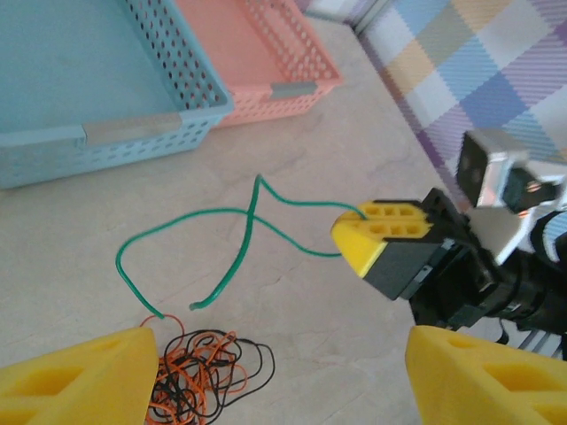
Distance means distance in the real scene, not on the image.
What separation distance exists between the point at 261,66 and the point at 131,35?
0.19 metres

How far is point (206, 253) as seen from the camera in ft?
1.15

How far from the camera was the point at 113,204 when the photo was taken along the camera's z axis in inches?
12.74

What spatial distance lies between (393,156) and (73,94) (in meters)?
0.49

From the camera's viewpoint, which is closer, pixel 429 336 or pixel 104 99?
pixel 429 336

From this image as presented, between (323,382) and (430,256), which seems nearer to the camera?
(430,256)

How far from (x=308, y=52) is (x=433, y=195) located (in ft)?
1.09

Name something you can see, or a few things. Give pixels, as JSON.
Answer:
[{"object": "green cable", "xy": [213, 211]}]

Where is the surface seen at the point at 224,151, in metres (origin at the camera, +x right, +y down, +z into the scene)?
(-0.065, -0.075, 0.421)

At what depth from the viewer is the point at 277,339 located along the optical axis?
13.65 inches

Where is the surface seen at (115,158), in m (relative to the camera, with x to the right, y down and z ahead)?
(-0.152, -0.051, 0.322)

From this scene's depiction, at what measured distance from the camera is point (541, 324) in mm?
251

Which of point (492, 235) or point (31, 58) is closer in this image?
point (492, 235)

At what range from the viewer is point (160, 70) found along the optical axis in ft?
1.33

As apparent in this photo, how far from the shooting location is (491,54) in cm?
63.6

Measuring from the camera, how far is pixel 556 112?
1.896 feet

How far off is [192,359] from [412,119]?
2.304 feet

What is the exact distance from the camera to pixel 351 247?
23.7cm
